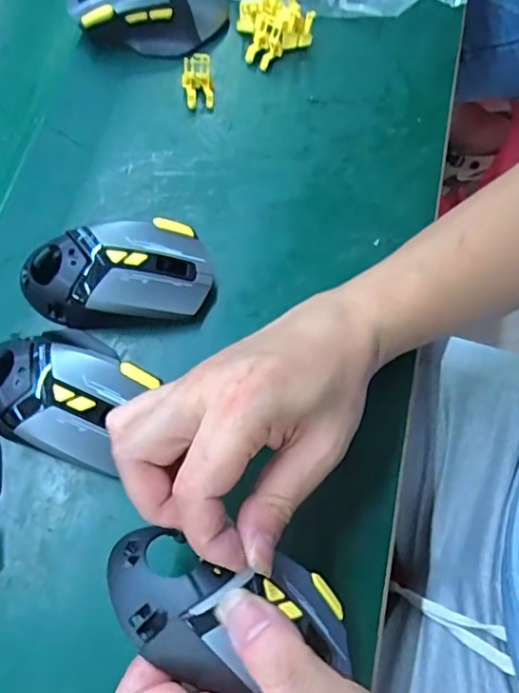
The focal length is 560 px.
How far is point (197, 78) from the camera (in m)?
0.407
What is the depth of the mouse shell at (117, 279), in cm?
35.4
